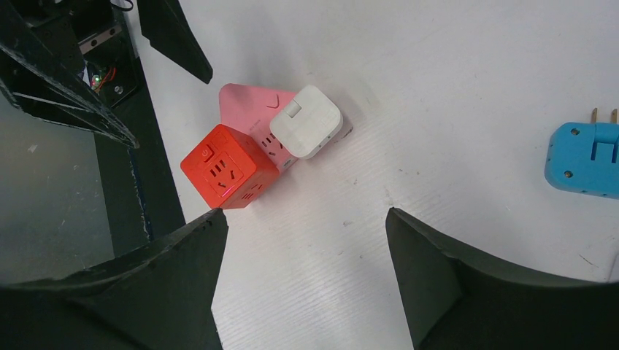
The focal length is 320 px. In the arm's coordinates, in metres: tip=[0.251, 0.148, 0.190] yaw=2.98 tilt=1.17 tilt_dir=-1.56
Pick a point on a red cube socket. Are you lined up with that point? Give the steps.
Red cube socket: pixel (231, 171)
Going straight down, the gripper lands at: (375, 237)
Offset right in the image ≈ -0.111 m
Offset up in the image ≈ 0.057 m
Image right, in the arm's axes = (cos(yaw), sin(yaw)) = (cos(2.98), sin(2.98)) = (-0.987, 0.161)
Image up, in the arm's axes = (-sin(yaw), cos(yaw)) = (-0.161, -0.987)
Move = offset right × image right + offset up × image up = -0.111 × (-0.987, 0.161) + 0.057 × (-0.161, -0.987) = (0.100, -0.074) m
Target = tip + move = (0.251, 0.148) + (0.100, -0.074) = (0.351, 0.074) m
Length of the move = √(0.100² + (-0.074)²) = 0.124 m
Lined up (within 0.02 m)? 0.124 ≥ 0.02, so no
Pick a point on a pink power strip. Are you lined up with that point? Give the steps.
Pink power strip: pixel (250, 103)
Going straight down, the gripper lands at: (375, 237)
Offset right in the image ≈ -0.118 m
Offset up in the image ≈ 0.143 m
Image right, in the arm's axes = (cos(yaw), sin(yaw)) = (cos(2.98), sin(2.98)) = (-0.987, 0.161)
Image up, in the arm's axes = (-sin(yaw), cos(yaw)) = (-0.161, -0.987)
Move = offset right × image right + offset up × image up = -0.118 × (-0.987, 0.161) + 0.143 × (-0.161, -0.987) = (0.093, -0.160) m
Target = tip + move = (0.251, 0.148) + (0.093, -0.160) = (0.344, -0.012) m
Length of the move = √(0.093² + (-0.160)²) = 0.185 m
Lined up (within 0.02 m)? 0.185 ≥ 0.02, so no
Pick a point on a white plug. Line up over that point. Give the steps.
White plug: pixel (308, 122)
Going straight down, the gripper lands at: (375, 237)
Offset right in the image ≈ -0.051 m
Offset up in the image ≈ 0.110 m
Image right, in the arm's axes = (cos(yaw), sin(yaw)) = (cos(2.98), sin(2.98)) = (-0.987, 0.161)
Image up, in the arm's axes = (-sin(yaw), cos(yaw)) = (-0.161, -0.987)
Move = offset right × image right + offset up × image up = -0.051 × (-0.987, 0.161) + 0.110 × (-0.161, -0.987) = (0.033, -0.117) m
Target = tip + move = (0.251, 0.148) + (0.033, -0.117) = (0.284, 0.031) m
Length of the move = √(0.033² + (-0.117)²) = 0.122 m
Lined up already (within 0.02 m)? 0.122 ≥ 0.02, so no
